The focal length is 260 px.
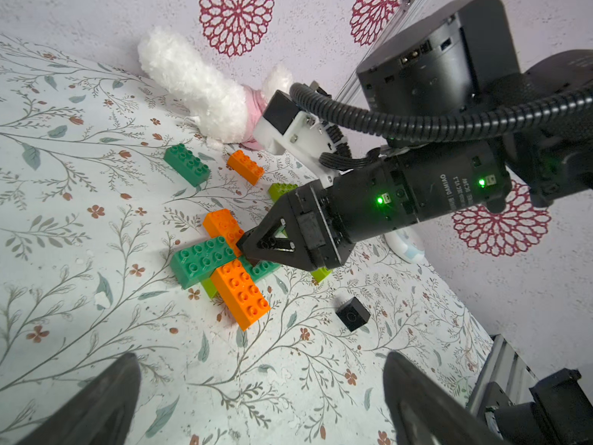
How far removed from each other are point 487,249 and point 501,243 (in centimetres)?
3.1

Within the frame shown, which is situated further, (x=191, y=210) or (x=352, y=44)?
(x=352, y=44)

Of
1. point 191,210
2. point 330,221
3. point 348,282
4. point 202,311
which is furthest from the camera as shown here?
point 348,282

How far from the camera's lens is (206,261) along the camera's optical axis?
0.251 meters

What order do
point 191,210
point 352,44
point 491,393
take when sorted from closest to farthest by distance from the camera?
point 191,210 → point 491,393 → point 352,44

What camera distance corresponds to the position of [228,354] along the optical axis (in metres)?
0.247

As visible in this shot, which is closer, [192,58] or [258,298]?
[258,298]

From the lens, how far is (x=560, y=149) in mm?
163

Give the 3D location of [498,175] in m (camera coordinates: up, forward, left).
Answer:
(0.027, 0.170, -0.120)

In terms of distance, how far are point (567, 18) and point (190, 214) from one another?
822mm

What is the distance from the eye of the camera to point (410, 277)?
1.872 ft

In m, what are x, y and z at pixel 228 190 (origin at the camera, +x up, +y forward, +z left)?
(0.048, 0.395, 0.110)

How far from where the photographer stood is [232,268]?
0.872 ft

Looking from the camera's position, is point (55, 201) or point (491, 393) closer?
point (55, 201)

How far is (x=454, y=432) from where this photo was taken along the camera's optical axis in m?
0.067

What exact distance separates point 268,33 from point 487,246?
0.721 meters

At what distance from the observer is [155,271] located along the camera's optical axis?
25.0 cm

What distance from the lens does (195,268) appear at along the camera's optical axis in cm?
23.9

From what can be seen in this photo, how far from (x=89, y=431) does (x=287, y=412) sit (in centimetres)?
22.8

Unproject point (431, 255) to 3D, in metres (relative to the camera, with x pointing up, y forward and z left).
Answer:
(-0.088, 0.778, -0.376)

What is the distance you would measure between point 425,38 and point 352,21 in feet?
2.252

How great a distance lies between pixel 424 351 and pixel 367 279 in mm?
130

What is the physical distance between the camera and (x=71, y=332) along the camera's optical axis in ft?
0.595
